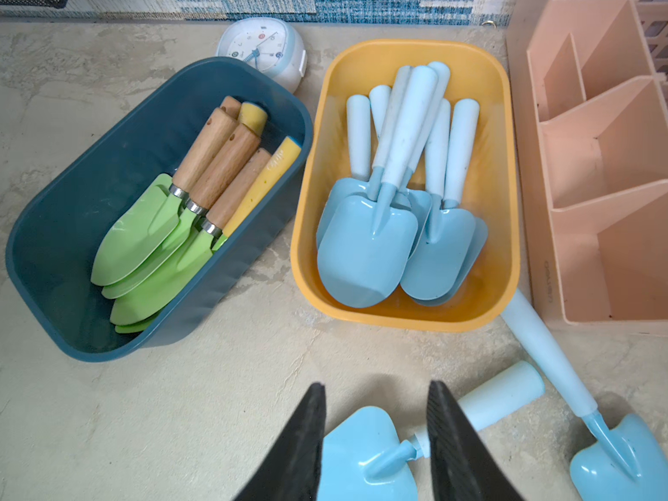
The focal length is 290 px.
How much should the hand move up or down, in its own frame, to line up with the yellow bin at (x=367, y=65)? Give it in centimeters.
Up by 10.5 cm
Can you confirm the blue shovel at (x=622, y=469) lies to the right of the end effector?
Yes
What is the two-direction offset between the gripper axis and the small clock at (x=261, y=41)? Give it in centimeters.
Left by 13.6 cm and up by 13.1 cm
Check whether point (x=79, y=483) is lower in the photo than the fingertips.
Yes
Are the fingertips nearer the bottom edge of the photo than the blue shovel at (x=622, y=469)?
No
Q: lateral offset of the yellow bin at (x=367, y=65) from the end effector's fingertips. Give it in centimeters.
Left by 1.1 cm
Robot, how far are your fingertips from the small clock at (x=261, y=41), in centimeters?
38.3 cm
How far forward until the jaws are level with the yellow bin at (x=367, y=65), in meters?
0.272 m
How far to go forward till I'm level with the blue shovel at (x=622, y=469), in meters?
0.054 m
